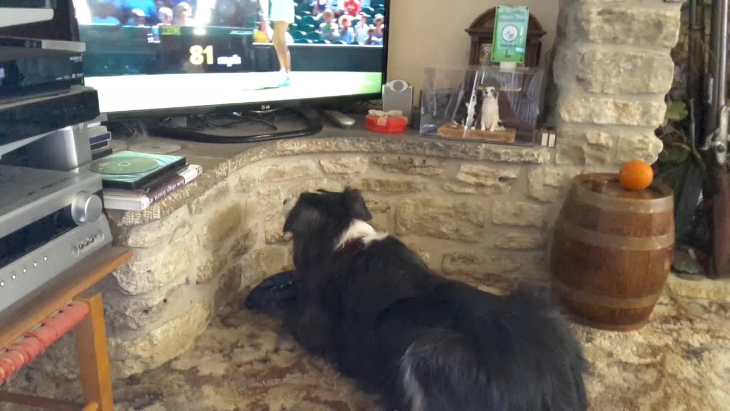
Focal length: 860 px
<question>Which one is more in the foreground, the white dog figurine inside case at 490,111 or the cd case at 129,164?</question>
<answer>The cd case.</answer>
<question>In this image, is the black and white dog at 420,322 over 4 ft away from the camera? Return a boolean.</question>
<answer>True</answer>
<question>how far away is the black tv stand base from the camera in this shot</question>
<answer>8.0 ft.</answer>
<question>is the wooden barrel closer than 4 ft to the camera
Return a boolean.</question>
<answer>False</answer>
<question>what is distance of the spot at 85,209 to the camera</question>
<answer>5.2 ft.</answer>
